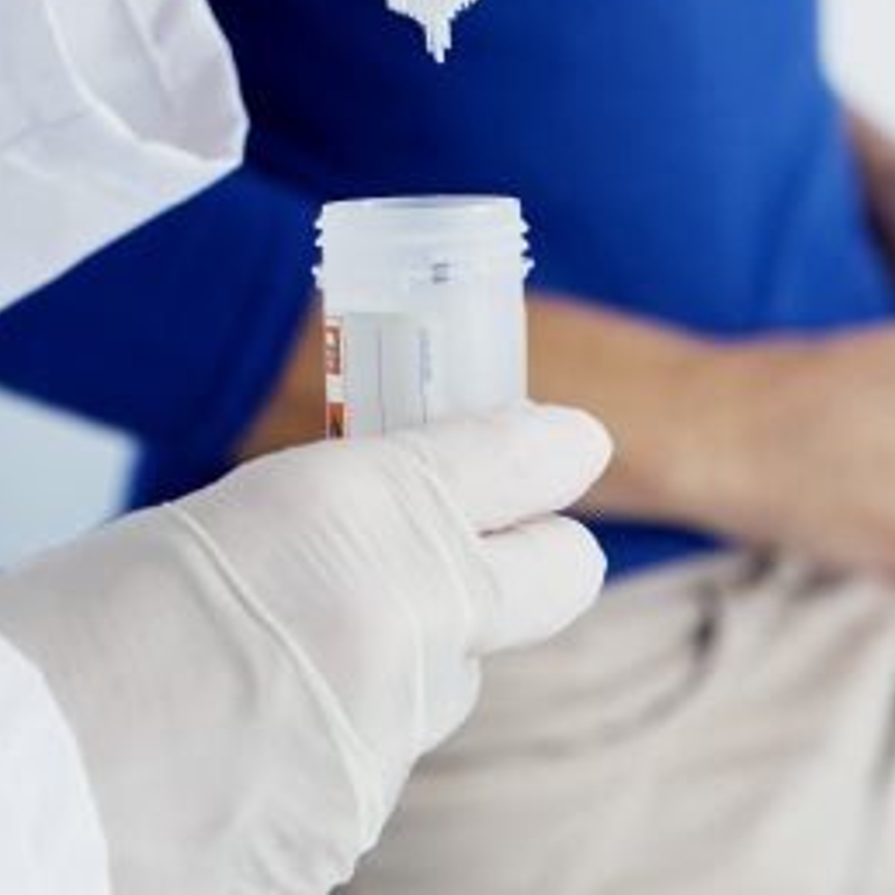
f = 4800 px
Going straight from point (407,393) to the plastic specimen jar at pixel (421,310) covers 16 millimeters.
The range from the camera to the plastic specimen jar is 827 millimeters.
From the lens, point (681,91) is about 1128 millimeters away.
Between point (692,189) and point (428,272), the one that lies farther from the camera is point (692,189).
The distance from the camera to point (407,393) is 832 millimeters.
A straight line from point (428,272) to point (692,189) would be 325 millimeters long.
